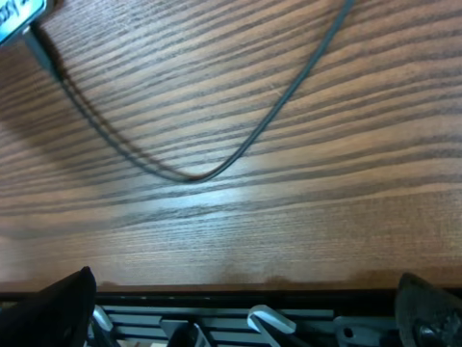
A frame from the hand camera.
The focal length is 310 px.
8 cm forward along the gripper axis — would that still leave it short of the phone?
yes
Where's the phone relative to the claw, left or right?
left
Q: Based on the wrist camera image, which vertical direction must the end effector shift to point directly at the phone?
up
